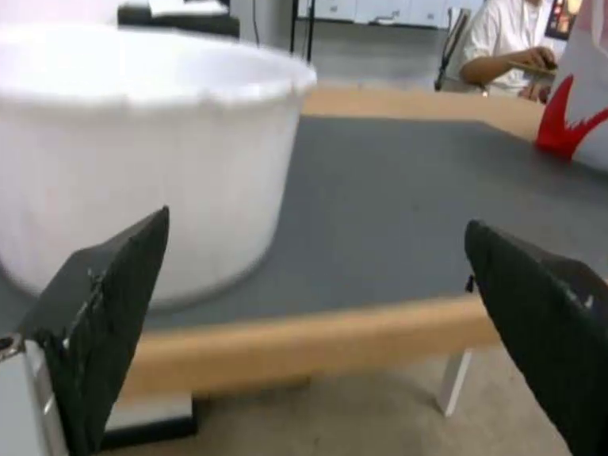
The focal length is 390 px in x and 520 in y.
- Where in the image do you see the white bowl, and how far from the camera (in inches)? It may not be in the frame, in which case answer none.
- (119, 159), 7.4 inches
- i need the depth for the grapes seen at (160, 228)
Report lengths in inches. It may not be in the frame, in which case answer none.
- none
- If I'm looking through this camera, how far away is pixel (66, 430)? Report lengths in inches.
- 3.0 inches
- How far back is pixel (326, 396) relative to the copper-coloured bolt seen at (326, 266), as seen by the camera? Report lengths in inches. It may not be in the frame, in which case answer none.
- none
